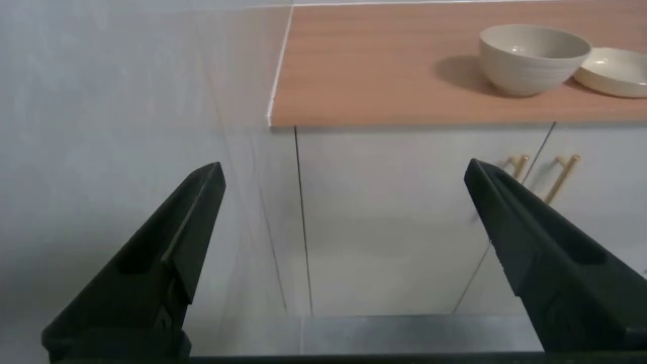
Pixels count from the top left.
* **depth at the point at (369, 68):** 0.53 meters
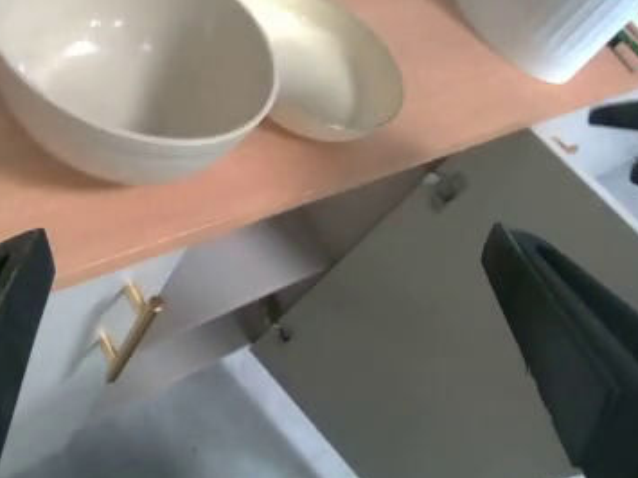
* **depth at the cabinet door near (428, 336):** 0.78 meters
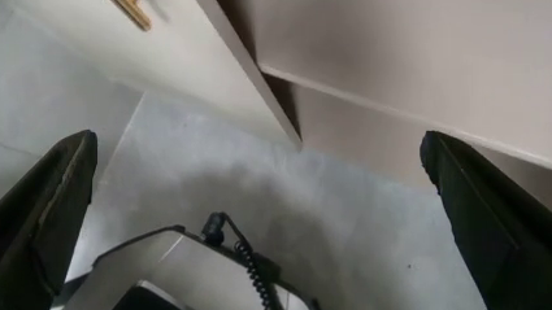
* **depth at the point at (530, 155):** 0.37 meters
